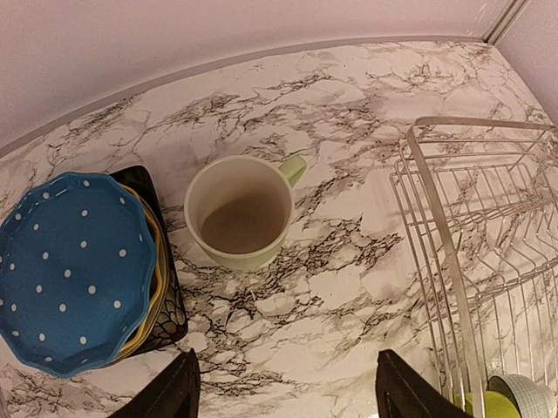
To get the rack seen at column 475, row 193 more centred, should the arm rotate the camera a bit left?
no

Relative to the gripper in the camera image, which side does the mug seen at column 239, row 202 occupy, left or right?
left

